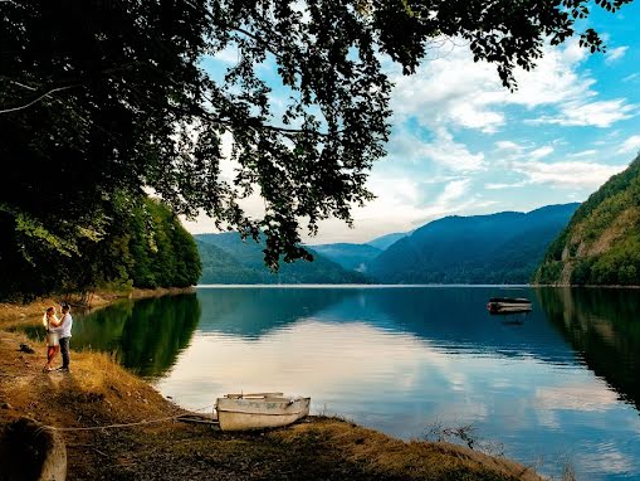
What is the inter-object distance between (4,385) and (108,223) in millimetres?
6226

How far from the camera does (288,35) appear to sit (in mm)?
8648

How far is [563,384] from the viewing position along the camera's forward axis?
105 feet

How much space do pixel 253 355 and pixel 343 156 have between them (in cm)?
4116

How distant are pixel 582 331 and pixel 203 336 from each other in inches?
1736

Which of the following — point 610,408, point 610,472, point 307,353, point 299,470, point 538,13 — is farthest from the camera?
point 307,353

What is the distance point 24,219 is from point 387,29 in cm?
799

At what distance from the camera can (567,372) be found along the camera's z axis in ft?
119

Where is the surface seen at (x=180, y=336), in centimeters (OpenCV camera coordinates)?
(-1457, 1018, 5692)

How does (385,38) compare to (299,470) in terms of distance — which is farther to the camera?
(299,470)

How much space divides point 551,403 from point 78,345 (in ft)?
112

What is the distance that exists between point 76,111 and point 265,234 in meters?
3.91

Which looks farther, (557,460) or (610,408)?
(610,408)

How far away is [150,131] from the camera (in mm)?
9287

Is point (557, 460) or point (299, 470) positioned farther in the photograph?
point (557, 460)

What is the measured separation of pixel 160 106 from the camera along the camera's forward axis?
8664mm

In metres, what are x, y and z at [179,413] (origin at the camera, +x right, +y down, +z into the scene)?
(-4.77, 5.94, 18.49)

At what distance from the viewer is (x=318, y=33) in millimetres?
8094

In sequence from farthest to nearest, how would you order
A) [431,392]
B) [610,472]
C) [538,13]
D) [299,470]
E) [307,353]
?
[307,353] → [431,392] → [610,472] → [299,470] → [538,13]

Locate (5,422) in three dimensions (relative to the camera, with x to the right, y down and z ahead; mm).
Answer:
(-6850, 3989, 12165)

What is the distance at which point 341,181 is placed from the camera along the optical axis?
27.1 feet

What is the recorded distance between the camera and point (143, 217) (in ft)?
37.4

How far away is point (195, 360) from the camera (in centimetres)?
4241
